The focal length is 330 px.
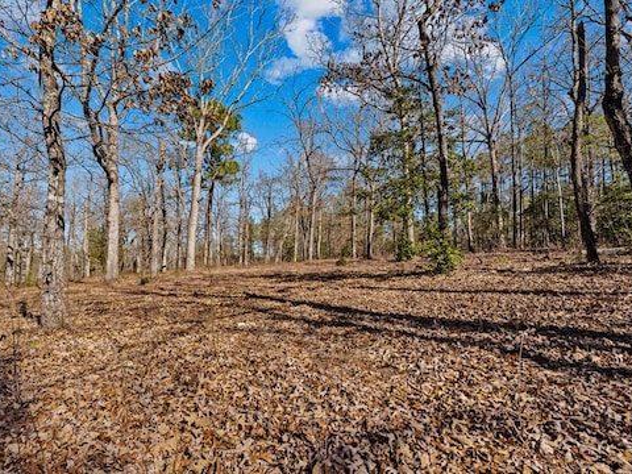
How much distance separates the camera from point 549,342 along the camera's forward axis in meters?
4.45

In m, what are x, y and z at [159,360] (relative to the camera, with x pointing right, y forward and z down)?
(-2.02, 4.25, 1.59)

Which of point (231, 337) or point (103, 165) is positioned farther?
point (103, 165)

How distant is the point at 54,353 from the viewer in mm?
4332

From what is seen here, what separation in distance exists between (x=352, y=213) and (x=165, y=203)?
16.4 meters

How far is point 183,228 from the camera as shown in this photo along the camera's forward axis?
116 ft

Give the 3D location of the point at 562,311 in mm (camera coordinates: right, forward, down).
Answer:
(3879, 5437, 1172)

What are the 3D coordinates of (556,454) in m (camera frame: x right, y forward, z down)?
(1.81, 2.60, 1.64)

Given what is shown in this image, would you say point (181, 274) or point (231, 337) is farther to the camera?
point (181, 274)

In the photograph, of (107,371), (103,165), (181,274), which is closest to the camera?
(107,371)

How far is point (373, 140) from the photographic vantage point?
13.6m

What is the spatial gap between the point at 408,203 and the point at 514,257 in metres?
4.53

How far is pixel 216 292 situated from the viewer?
8.87 meters

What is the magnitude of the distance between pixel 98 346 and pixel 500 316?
6140 mm

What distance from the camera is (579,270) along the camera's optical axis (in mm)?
7999

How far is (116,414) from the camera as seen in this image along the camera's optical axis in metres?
3.05

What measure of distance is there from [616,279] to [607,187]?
264cm

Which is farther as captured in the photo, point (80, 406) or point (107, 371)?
point (107, 371)

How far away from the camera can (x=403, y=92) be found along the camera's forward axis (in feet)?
38.7

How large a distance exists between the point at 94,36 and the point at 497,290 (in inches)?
313

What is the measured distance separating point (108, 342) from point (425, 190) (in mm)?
9144

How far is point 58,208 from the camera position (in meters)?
5.16

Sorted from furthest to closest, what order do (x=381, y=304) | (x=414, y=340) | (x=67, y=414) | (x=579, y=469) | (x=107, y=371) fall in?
(x=381, y=304)
(x=414, y=340)
(x=107, y=371)
(x=67, y=414)
(x=579, y=469)
